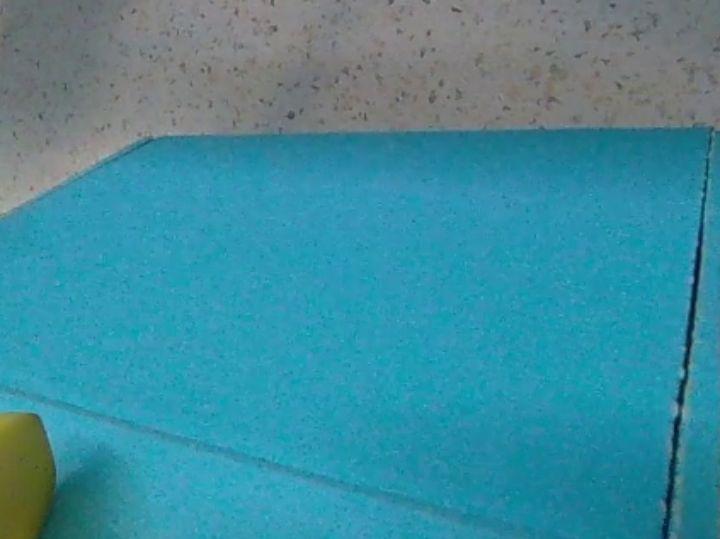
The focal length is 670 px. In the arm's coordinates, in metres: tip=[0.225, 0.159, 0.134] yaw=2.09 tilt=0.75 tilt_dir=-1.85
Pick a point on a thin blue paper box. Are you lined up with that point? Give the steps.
Thin blue paper box: pixel (324, 366)
Where the gripper would land, going straight down: (380, 446)
Offset right in the picture ≈ -0.013 m
Offset up in the picture ≈ 0.010 m
Picture right, in the arm's axes = (cos(yaw), sin(yaw)) = (cos(2.09), sin(2.09)) = (-0.496, 0.868)
Picture up, in the arm's axes = (-sin(yaw), cos(yaw)) = (-0.868, -0.496)
Move = offset right × picture right + offset up × picture up = -0.013 × (-0.496, 0.868) + 0.010 × (-0.868, -0.496) = (-0.002, -0.016) m
Target = tip + move = (0.225, 0.159) + (-0.002, -0.016) = (0.223, 0.143) m
Distance to move = √((-0.002)² + (-0.016)²) = 0.016 m
Lined up (within 0.02 m)? 0.016 < 0.02, so yes
